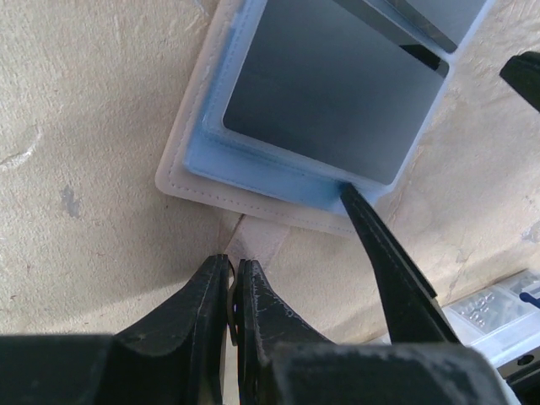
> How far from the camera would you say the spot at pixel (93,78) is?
10.3 centimetres
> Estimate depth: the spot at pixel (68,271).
12.3 centimetres
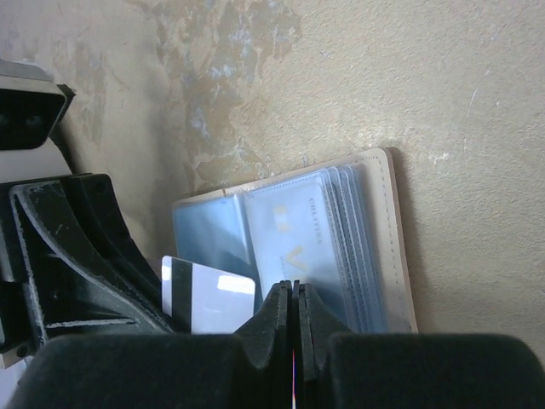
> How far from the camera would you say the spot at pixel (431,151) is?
12.5 centimetres
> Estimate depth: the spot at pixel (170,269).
19.6 centimetres
